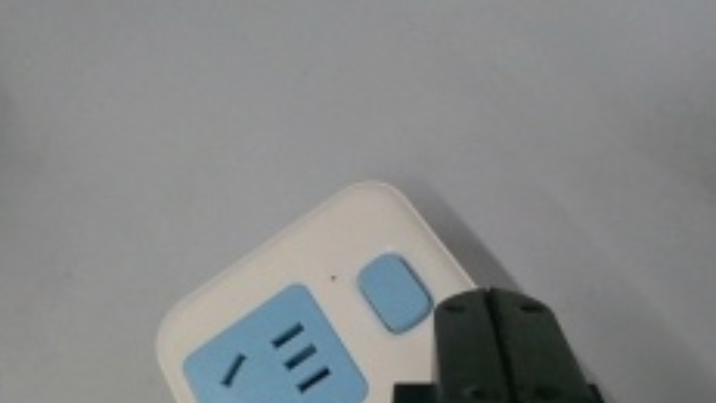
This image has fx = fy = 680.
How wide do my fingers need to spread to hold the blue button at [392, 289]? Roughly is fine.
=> 1 centimetre.
